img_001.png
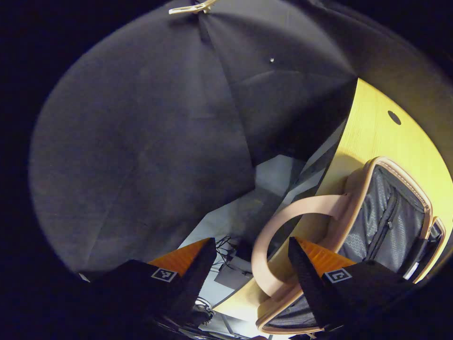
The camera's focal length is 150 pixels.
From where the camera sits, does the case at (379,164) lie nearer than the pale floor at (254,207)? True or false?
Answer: True
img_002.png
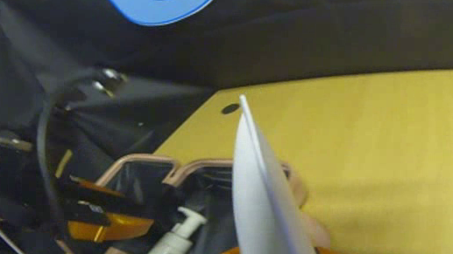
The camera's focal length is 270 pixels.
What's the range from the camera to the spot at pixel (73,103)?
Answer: 71.2 centimeters
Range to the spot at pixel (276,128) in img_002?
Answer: 52.8 centimeters
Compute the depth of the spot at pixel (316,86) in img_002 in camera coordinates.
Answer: 59.4 centimeters
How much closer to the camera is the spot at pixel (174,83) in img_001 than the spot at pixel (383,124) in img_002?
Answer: 14.0 centimeters
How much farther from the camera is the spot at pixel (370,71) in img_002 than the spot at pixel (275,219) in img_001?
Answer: 38.5 centimeters
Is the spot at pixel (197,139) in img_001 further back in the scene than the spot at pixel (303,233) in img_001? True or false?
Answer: True
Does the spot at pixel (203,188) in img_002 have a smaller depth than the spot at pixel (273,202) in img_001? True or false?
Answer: True
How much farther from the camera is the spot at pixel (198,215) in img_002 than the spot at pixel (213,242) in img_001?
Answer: 23.8 centimeters
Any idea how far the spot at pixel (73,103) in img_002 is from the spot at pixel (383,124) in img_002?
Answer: 81.9 centimeters
